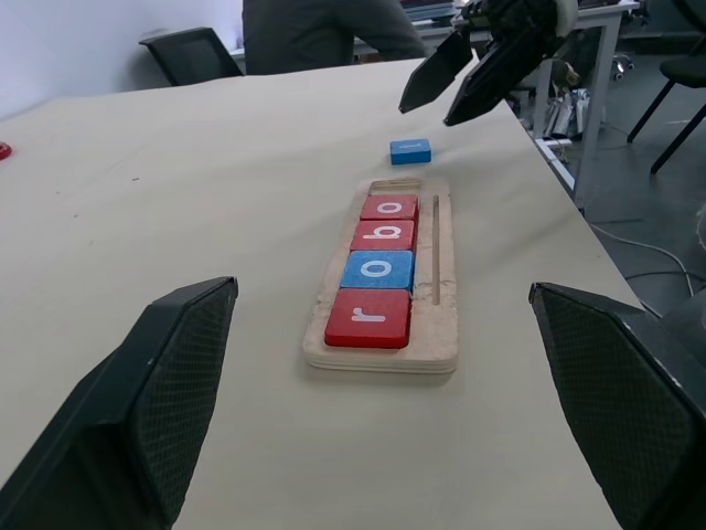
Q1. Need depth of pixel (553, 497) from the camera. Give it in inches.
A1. ~4.0 inches.

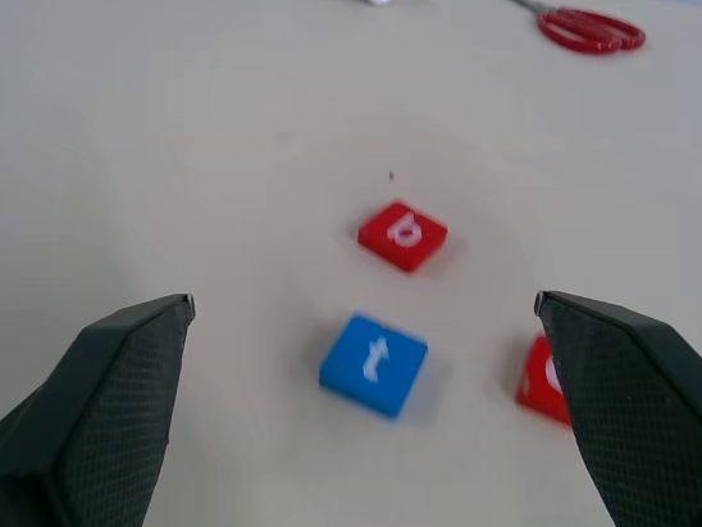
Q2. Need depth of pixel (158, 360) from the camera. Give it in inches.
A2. ~3.3 inches.

